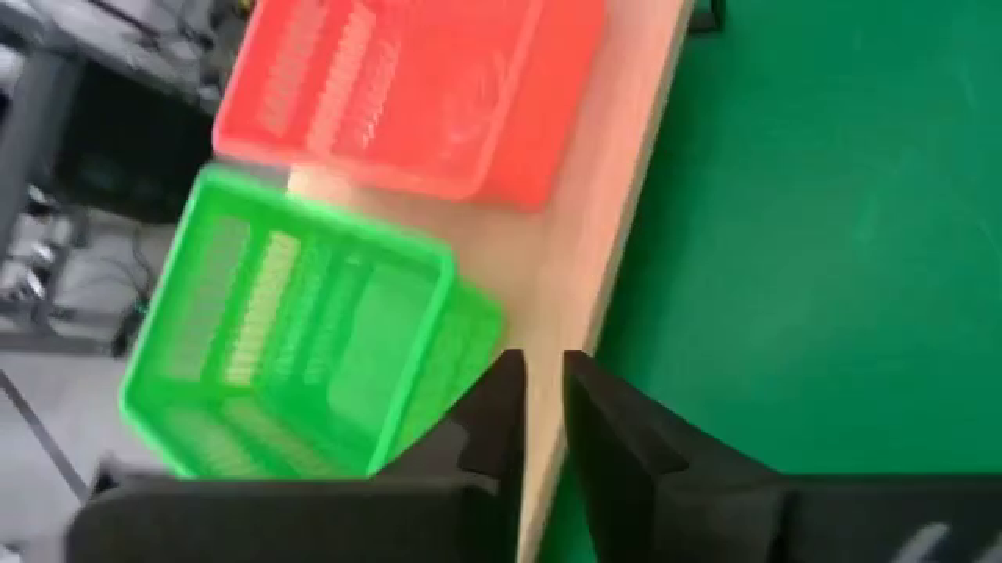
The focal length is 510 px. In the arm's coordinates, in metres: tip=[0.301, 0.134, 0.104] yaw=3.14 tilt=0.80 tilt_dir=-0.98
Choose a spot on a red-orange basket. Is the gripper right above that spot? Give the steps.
Red-orange basket: pixel (415, 93)
Going straight down, the gripper lands at: (670, 400)
Error right in the image ≈ -0.093 m
Error up in the image ≈ 0.144 m
Image right, in the arm's axes = (cos(yaw), sin(yaw)) = (cos(3.14), sin(3.14)) = (-1.000, 0.002)
Image up, in the arm's axes = (-sin(yaw), cos(yaw)) = (-0.002, -1.000)
Move = error right * image right + error up * image up = -0.093 * (-1.000, 0.002) + 0.144 * (-0.002, -1.000) = (0.093, -0.144) m
Target = tip + move = (0.301, 0.134) + (0.093, -0.144) = (0.394, -0.010) m
Distance to move = sqrt(0.093^2 + (-0.144)^2) = 0.171 m
Lined up (within 0.02 m)? 0.171 >= 0.02, so no
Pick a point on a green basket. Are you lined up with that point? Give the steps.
Green basket: pixel (321, 333)
Going straight down, the gripper lands at: (670, 400)
Error right in the image ≈ -0.149 m
Error up in the image ≈ 0.034 m
Image right, in the arm's axes = (cos(yaw), sin(yaw)) = (cos(3.14), sin(3.14)) = (-1.000, 0.002)
Image up, in the arm's axes = (-sin(yaw), cos(yaw)) = (-0.002, -1.000)
Move = error right * image right + error up * image up = -0.149 * (-1.000, 0.002) + 0.034 * (-0.002, -1.000) = (0.149, -0.034) m
Target = tip + move = (0.301, 0.134) + (0.149, -0.034) = (0.450, 0.100) m
Distance to move = sqrt(0.149^2 + (-0.034)^2) = 0.153 m
Lined up (within 0.02 m)? 0.153 >= 0.02, so no
